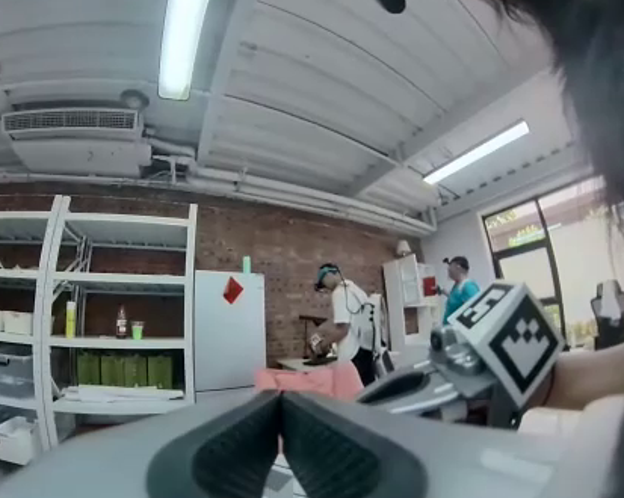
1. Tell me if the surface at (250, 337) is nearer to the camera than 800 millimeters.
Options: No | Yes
No
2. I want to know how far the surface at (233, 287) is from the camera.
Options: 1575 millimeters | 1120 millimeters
1575 millimeters
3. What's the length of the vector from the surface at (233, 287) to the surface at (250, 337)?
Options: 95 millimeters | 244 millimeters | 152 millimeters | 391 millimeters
391 millimeters
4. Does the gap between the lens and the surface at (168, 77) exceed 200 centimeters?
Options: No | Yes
No
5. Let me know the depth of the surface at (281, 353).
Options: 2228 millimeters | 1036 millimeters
2228 millimeters
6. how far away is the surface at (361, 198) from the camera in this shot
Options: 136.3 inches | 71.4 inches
136.3 inches
